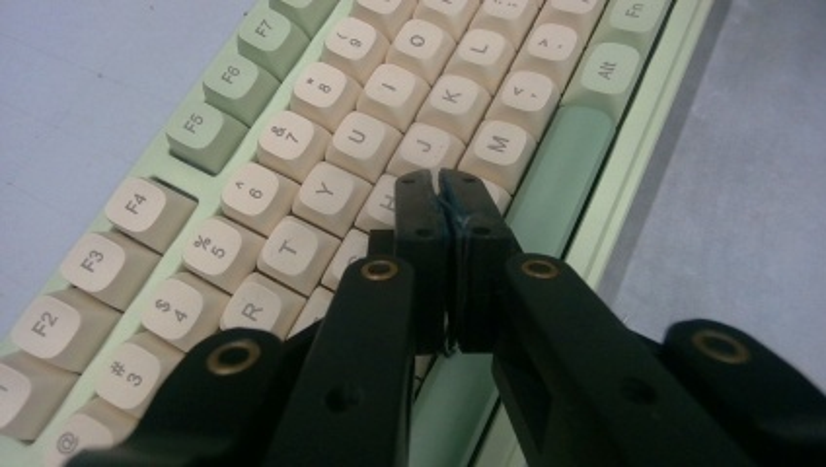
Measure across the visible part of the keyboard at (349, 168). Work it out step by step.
Actual size ≈ 19.3 cm
Endpoints: (59, 266), (690, 55)
Apparent size = √((690 − 59)² + (266 − 55)²) = 665 px
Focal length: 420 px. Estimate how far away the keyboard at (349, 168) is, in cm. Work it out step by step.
Distance = focal length × actual size ÷ apparent size = 420 × 19.3 ÷ 665 = 12.2 cm
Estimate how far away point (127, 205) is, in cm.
11.8
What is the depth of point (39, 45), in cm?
20.5
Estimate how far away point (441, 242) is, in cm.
8.1
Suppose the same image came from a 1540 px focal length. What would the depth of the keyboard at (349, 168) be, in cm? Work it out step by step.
Distance = focal length × actual size ÷ apparent size = 1540 × 19.3 ÷ 665 = 44.7 cm
